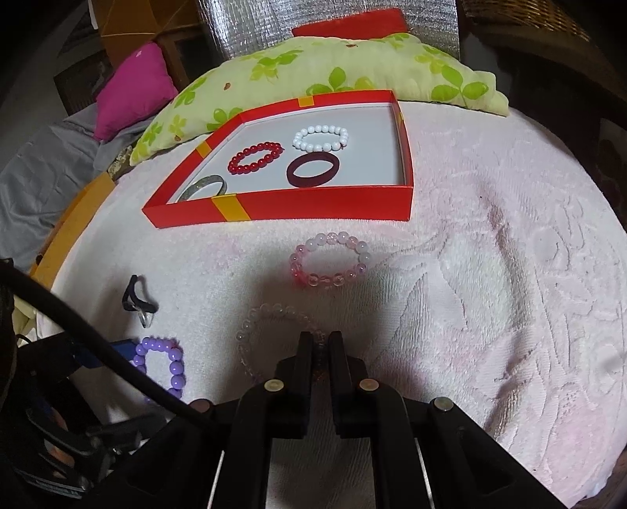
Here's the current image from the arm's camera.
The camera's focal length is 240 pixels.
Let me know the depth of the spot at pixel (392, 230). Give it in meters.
0.158 meters
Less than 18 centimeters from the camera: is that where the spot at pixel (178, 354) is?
yes
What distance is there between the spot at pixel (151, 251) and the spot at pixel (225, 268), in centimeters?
11.8 centimeters
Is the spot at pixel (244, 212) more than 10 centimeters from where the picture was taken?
yes
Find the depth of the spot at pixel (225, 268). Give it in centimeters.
17.0 centimeters
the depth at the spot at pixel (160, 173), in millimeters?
350 millimeters
